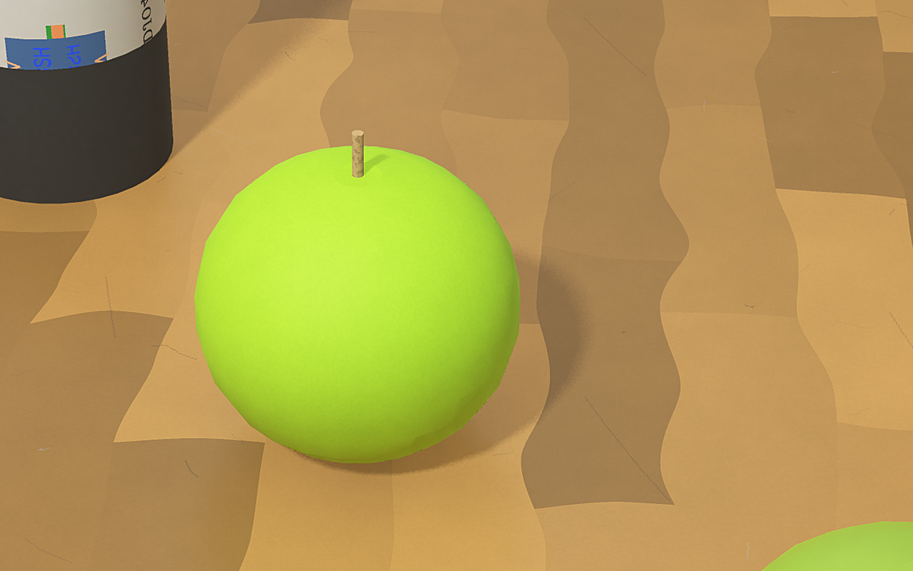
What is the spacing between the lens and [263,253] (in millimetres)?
451

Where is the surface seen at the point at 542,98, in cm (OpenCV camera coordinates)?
(2.5, -5.4, 62.7)

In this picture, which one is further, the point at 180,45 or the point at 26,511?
the point at 180,45

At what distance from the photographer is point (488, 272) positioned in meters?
0.459

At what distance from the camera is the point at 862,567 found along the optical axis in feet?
1.193

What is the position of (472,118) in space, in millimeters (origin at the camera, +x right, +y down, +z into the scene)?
(5, -47, 616)

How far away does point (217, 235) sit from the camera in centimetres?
46.6

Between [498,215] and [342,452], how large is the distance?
0.418ft

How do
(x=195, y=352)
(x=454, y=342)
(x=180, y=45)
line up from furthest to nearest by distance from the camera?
(x=180, y=45), (x=195, y=352), (x=454, y=342)

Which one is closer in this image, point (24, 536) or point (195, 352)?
point (24, 536)

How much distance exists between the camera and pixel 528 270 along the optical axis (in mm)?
552

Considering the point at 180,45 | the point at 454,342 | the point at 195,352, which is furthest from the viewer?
the point at 180,45

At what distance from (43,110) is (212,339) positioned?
12.4 centimetres

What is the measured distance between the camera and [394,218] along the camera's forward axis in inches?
17.76

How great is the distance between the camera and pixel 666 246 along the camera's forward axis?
1.846 feet

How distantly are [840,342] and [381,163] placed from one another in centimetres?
13.2

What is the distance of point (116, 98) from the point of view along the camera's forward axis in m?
0.564

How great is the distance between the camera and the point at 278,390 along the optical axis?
453 millimetres

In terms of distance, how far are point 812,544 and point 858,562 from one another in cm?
1.3

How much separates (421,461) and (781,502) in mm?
80

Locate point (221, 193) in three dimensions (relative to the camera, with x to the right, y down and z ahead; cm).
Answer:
(-6.3, -2.5, 58.0)

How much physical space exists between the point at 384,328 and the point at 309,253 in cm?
2.2
